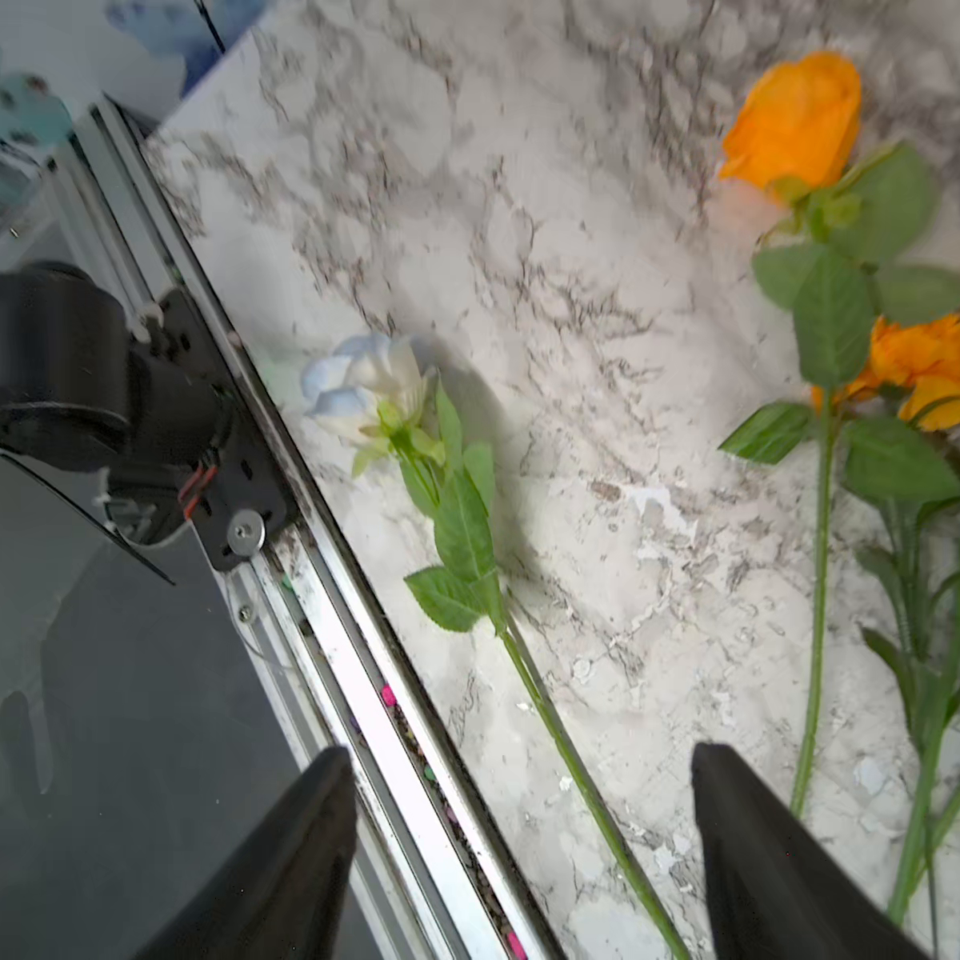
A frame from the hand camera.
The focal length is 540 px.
(1) how far left or right do the fingers have to go to be in line with the orange tulip located at [792, 134]
Give it in cm. Use signs: + is right.
Solution: +12.5
(2) Please estimate how far the green stem located at [515, 645] lies ahead of the gripper tips along its pointing axis. Give it in cm.
Solution: 17.5
(3) Report the distance the orange tulip located at [792, 134] lies ahead of the fingertips along the gripper's heading. Give it in cm.
Solution: 22.1
(4) The orange tulip located at [792, 134]: how far above or below the gripper axis, as the wrist camera sees it? Give it in cm. Use signs: + is up.
Solution: +10.9
